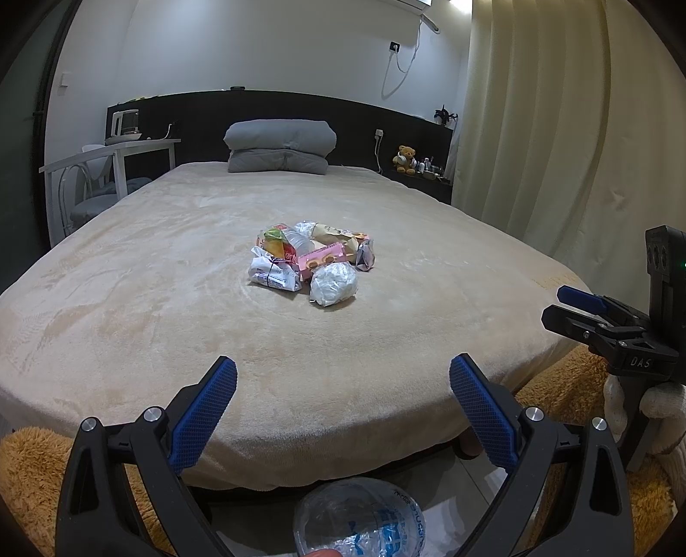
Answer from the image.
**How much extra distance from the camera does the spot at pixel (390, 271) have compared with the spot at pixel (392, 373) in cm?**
16.7cm

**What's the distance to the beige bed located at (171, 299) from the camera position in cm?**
28.3cm

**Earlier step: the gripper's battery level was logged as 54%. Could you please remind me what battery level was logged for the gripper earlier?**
The gripper's battery level was logged as 54%.

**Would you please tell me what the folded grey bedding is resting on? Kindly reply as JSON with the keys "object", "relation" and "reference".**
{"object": "folded grey bedding", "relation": "on", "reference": "bed"}

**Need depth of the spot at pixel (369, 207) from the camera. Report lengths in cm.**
84.4cm

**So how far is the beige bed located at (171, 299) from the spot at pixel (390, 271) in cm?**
33.8cm

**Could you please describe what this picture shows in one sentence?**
A gripper with blue-padded jaws faces a large bed with a beige cover, on which a small pile of crumpled wrappers and packaging lies, with folded grey bedding at the far end and a pale curtain on the right.

